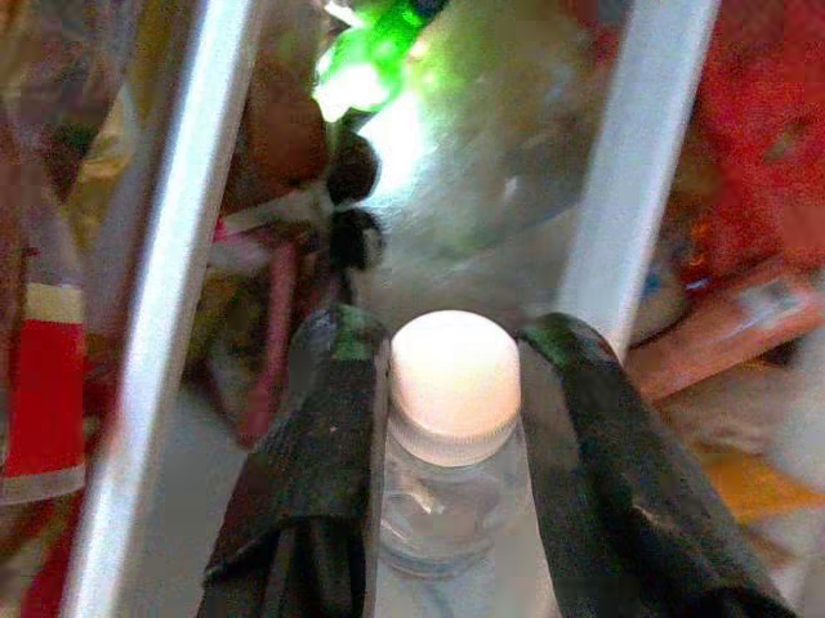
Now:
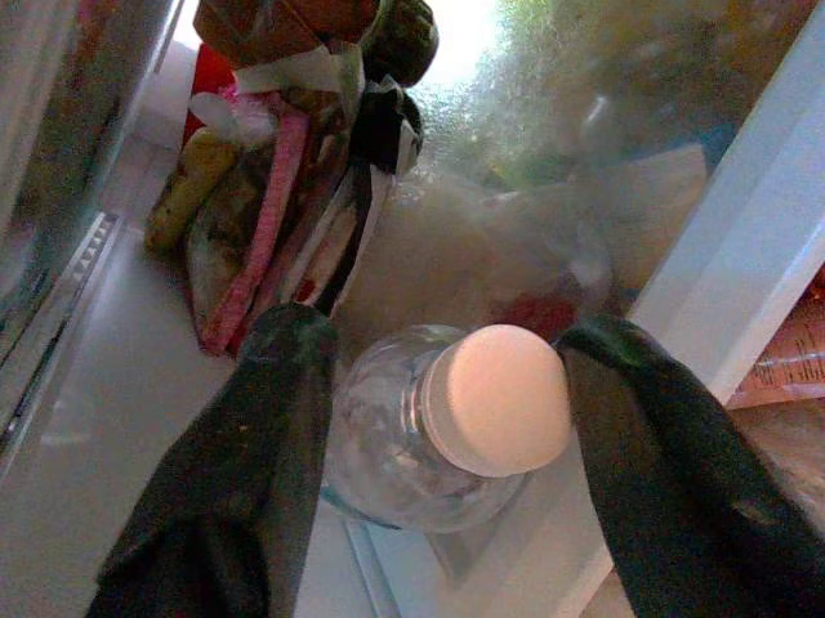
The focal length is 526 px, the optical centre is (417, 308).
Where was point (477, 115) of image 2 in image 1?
[422, 212]
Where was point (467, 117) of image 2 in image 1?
[414, 215]
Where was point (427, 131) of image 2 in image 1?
[386, 232]
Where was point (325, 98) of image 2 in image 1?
[302, 225]
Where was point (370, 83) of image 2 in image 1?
[337, 204]
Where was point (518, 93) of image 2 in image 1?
[448, 190]
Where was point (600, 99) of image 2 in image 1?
[511, 180]
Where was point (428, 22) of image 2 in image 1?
[370, 147]
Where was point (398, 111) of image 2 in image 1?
[360, 222]
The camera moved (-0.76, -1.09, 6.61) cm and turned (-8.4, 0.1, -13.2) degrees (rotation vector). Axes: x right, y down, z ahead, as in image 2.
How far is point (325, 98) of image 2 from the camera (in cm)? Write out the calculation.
Match in image 1: (302, 225)
Lens distortion: small
With the camera's turn undone = (302, 225) rotated by (8.4, -0.1, 13.2) degrees = (329, 119)
Parallax in y = 119 - 98 = 21 px
Pixels from centre = 119 - 308 = -189 px
Depth = (focal length * move down - pixels from centre * move ahead) / parallax = (526 * (-1.09) - (-189) * 6.61) / 21 = (-573.34 - (-1249.29)) / 21 = 675.95 / 21 = 32.2 cm
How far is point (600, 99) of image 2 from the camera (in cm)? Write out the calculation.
Match in image 1: (511, 180)
Lens distortion: small
With the camera's turn undone = (511, 180) rotated by (8.4, -0.1, 13.2) degrees = (551, 122)
Parallax in x = 551 - 600 = -49 px
Pixels from centre = 551 - 417 = 134 px
Depth = (focal length * move right - pixels from centre * move ahead) / parallax = (526 * (-0.76) - 134 * 6.61) / (-49) = (-399.76 - 885.74) / (-49) = -1285.5 / (-49) = 26.2 cm
